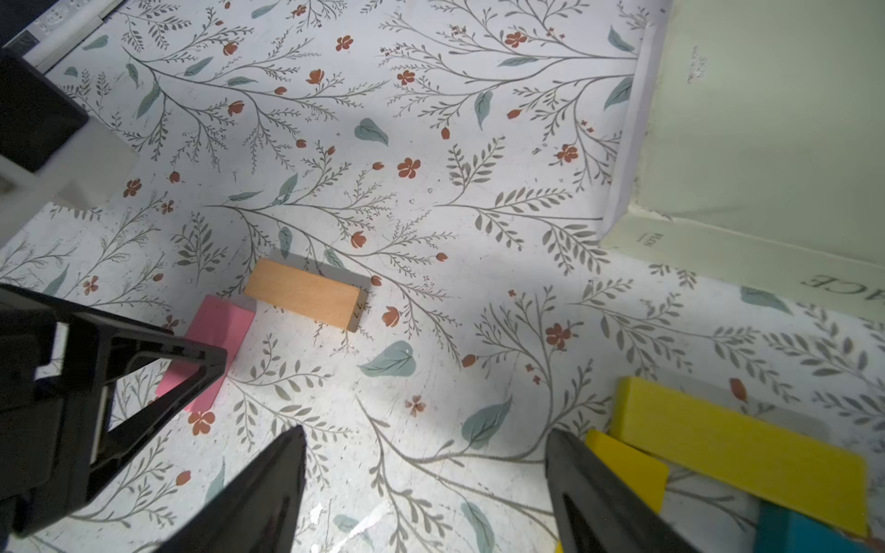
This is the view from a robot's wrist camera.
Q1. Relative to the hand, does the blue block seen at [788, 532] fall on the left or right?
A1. right

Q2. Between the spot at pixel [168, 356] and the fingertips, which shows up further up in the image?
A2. the spot at pixel [168, 356]

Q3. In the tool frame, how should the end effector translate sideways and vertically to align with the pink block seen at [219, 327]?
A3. 13.0 centimeters to the left, 2.6 centimeters down

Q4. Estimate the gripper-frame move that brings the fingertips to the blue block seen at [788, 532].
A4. 14.4 centimeters to the right, 5.6 centimeters down, 0.7 centimeters forward

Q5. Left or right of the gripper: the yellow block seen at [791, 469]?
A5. right

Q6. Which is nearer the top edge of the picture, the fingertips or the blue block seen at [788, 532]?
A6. the fingertips

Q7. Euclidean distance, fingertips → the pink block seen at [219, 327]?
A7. ~16.2 centimeters

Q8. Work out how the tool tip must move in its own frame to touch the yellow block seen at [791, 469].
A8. 15.1 centimeters to the right, 3.9 centimeters down, 2.0 centimeters forward

